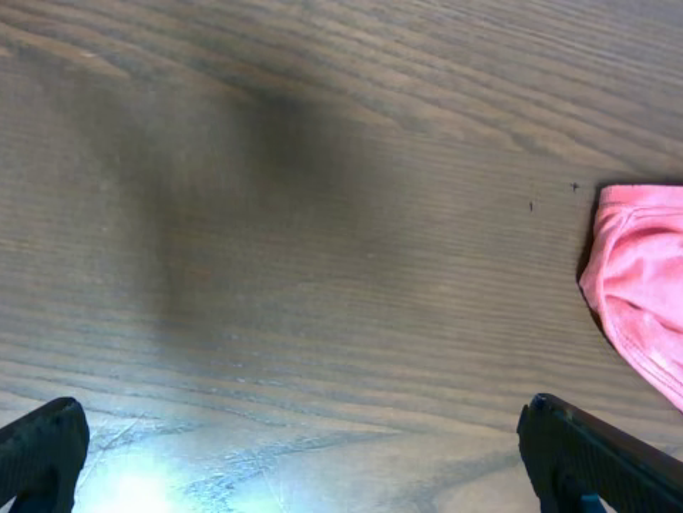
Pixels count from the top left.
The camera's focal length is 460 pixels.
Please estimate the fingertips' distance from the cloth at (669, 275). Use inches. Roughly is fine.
Roughly 13 inches.
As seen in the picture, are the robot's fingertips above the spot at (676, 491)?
Yes.
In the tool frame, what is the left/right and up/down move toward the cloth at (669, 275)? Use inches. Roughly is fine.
Right: 9 inches; down: 3 inches.
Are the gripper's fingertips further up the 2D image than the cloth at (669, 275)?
No.
